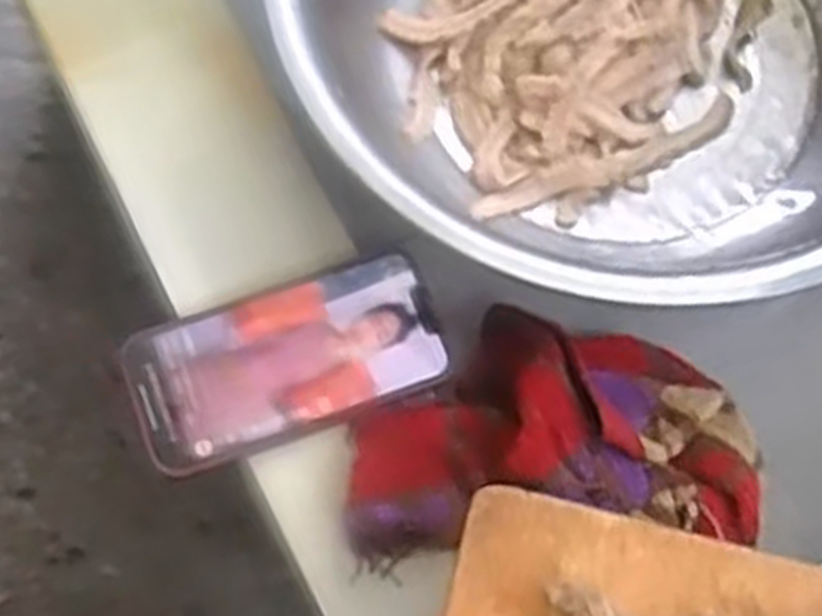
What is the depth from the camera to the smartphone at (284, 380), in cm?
57.4
